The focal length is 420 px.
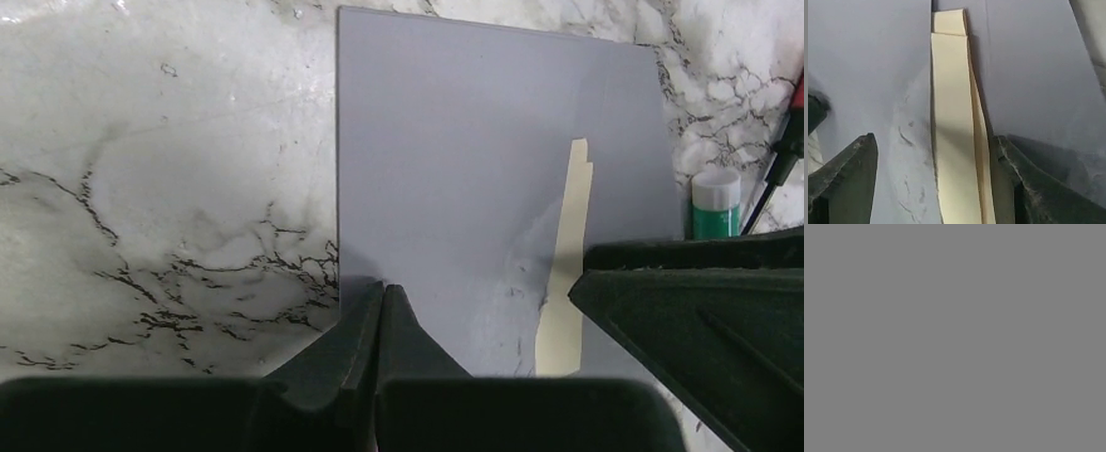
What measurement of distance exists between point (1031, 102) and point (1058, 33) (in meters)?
0.025

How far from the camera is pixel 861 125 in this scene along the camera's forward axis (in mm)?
197

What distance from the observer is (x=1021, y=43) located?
0.134 metres

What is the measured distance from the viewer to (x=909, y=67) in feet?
0.540

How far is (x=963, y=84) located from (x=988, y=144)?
2.4 cm

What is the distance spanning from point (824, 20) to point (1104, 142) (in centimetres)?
13.1

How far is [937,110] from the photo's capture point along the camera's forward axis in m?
0.161

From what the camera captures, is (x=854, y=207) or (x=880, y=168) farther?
(x=880, y=168)

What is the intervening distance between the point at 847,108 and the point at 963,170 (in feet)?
0.228

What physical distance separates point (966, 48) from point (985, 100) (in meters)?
0.020

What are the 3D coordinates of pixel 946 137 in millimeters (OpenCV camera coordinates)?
(-4, 10, 163)

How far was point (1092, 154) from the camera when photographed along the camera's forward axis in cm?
13.3

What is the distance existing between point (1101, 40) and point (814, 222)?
0.292 ft

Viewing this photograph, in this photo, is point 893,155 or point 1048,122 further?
point 893,155

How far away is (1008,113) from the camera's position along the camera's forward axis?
0.146 meters

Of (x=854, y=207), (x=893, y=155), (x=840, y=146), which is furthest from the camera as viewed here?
(x=840, y=146)

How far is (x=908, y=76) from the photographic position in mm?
167

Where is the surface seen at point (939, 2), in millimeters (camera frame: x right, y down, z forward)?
(-6, -39, 146)

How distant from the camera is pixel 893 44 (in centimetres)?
16.6

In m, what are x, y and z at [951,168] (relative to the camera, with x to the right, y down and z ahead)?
(-0.002, 0.023, 0.168)

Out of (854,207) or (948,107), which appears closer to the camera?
(854,207)

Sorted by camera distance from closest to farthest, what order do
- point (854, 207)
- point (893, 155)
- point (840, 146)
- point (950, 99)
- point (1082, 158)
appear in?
point (854, 207)
point (1082, 158)
point (950, 99)
point (893, 155)
point (840, 146)

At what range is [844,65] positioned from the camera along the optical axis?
0.190 metres
